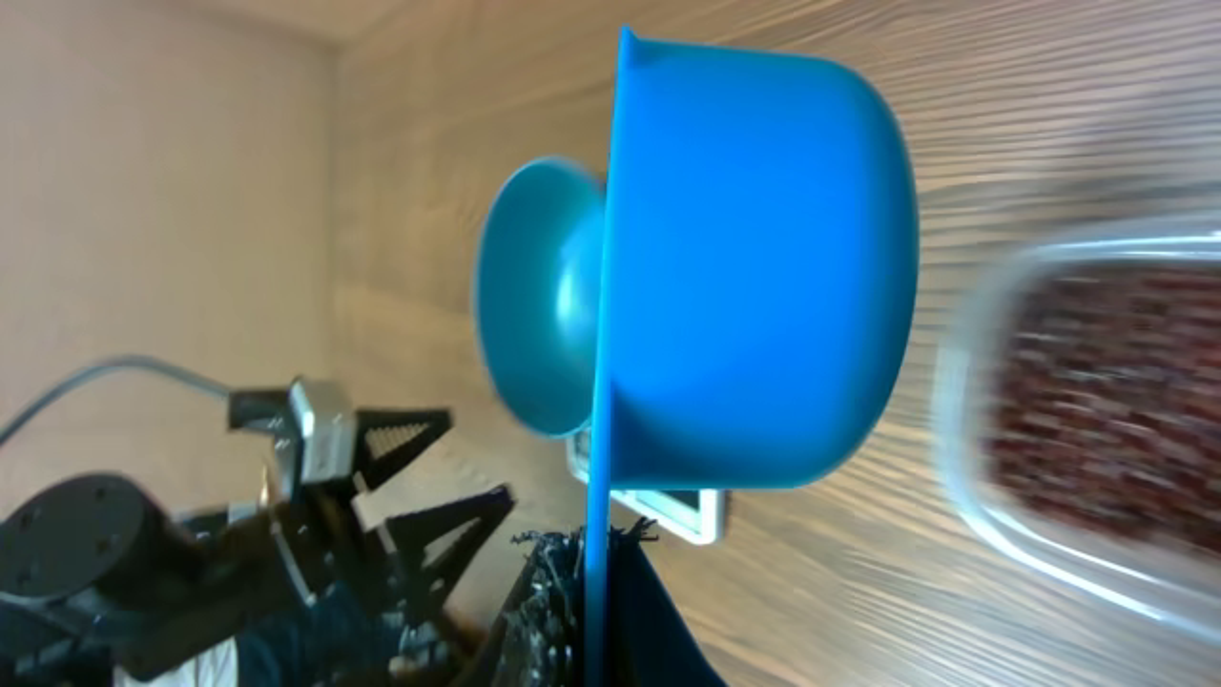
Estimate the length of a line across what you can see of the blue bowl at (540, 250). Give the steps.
Physical span: about 16.7 cm
Edge pixels: (528, 427), (545, 158)
Span in pixels = sqrt((545 - 528)^2 + (427 - 158)^2) = 270 px
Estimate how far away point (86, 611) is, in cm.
26.0
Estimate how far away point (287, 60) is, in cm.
94.9
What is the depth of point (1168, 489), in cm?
19.5
